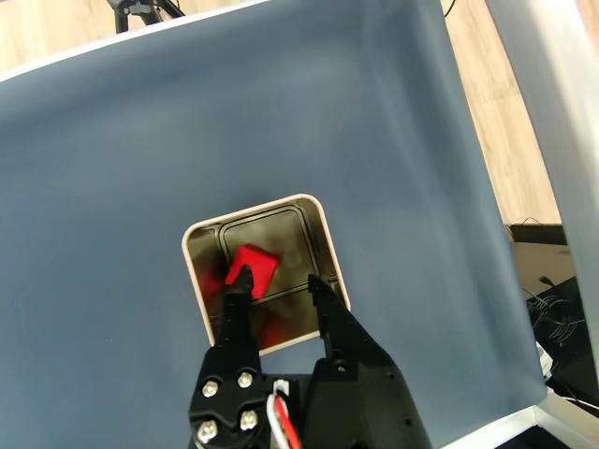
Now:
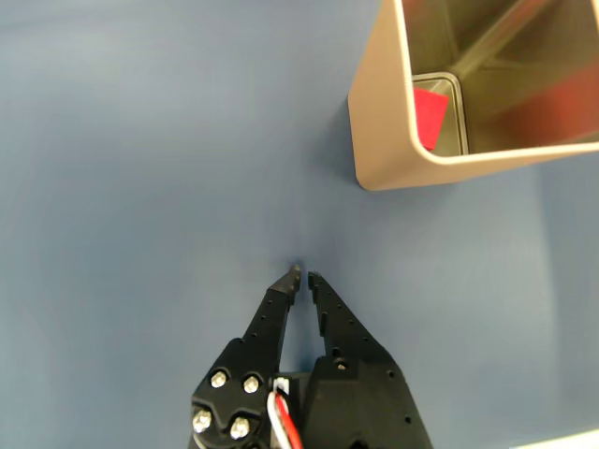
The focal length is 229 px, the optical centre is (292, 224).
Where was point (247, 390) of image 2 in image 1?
on the gripper
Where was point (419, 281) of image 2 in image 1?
[286, 356]
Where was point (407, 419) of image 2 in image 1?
on the gripper
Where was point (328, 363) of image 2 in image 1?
on the gripper
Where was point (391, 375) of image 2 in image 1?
on the gripper
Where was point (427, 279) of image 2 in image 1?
[291, 353]
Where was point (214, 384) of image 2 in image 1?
on the gripper
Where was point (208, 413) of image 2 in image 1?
on the gripper
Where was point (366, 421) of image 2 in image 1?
on the gripper
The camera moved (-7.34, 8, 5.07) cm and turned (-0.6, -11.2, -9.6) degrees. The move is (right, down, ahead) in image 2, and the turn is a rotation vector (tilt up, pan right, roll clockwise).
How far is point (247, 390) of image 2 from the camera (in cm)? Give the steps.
Same point in image 1: it moves with the camera, so can't triangulate
Depth by eye ≈ 7.5 cm
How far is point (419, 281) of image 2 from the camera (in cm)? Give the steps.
Same point in image 1: (286, 356)
Lens distortion: small
With the camera's turn undone = (286, 356) rotated by (0.6, 11.2, 9.6) degrees = (309, 354)
Shift in x = 309 - 419 = -110 px
Pixels from centre = 309 - 292 = 17 px
Depth = (focal length × move right - pixels from centre × move ahead) / shift = (229 × (-7.34) - 17 × 5.07) / (-110) = (-1680.86 - 86.19) / (-110) = -1767.05 / (-110) = 16.1 cm
